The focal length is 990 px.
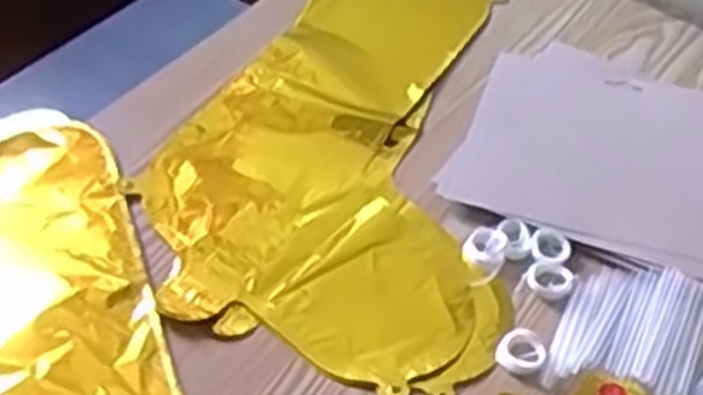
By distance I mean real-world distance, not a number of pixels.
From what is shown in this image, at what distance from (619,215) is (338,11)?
30.7 cm

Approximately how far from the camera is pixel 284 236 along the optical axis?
63.9 centimetres

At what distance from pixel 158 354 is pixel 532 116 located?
31.1 cm

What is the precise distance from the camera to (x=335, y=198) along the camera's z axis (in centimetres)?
66.0

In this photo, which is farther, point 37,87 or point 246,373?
point 37,87

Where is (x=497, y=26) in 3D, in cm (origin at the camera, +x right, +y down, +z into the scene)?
(11.8, -13.8, 79.5)

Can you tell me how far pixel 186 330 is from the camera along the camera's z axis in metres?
0.593

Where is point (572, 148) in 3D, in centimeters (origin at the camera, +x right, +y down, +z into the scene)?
(15.1, -3.4, 67.6)

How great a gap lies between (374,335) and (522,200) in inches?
5.59

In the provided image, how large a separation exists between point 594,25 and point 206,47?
1.026ft

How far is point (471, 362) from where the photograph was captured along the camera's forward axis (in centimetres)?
57.0

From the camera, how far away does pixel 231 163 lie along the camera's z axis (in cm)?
68.8

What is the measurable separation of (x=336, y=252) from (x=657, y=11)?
37.7 cm

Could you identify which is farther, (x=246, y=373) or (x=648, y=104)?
(x=648, y=104)

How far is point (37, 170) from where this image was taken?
0.692 meters

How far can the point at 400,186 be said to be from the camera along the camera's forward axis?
0.670 meters

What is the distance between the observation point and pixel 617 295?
1.953 ft

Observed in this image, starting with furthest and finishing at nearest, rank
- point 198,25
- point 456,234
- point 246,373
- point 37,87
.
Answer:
1. point 198,25
2. point 37,87
3. point 456,234
4. point 246,373

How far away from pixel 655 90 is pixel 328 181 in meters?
0.258

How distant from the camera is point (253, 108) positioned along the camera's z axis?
0.726 metres

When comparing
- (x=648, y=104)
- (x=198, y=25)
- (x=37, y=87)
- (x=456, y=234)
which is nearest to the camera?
(x=456, y=234)

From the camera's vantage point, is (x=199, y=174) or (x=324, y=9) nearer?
(x=199, y=174)

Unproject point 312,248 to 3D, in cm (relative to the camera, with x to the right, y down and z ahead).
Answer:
(-2.5, 3.2, 63.5)
